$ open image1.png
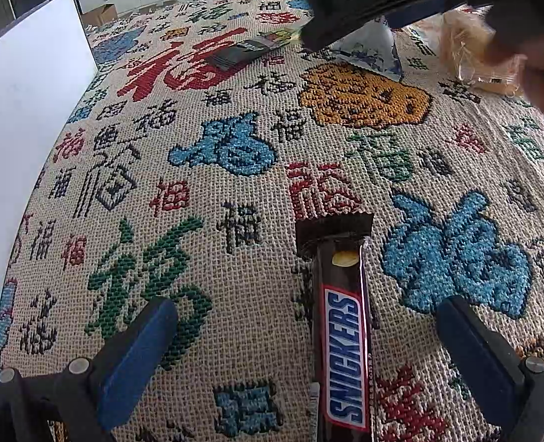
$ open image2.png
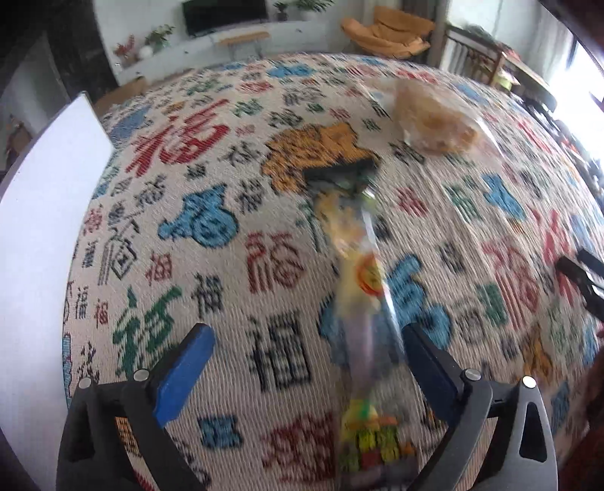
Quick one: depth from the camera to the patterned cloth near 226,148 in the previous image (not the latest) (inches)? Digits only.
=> 6
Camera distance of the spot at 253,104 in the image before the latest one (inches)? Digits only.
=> 7
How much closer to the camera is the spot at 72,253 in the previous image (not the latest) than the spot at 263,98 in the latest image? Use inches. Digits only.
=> 3
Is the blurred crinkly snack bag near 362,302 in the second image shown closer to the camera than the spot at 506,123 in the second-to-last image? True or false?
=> True.
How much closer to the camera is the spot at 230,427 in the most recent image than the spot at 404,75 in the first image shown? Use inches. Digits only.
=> 4
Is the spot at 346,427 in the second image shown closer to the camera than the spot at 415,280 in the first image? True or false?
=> True.
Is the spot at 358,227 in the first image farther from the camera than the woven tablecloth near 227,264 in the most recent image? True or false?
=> False.
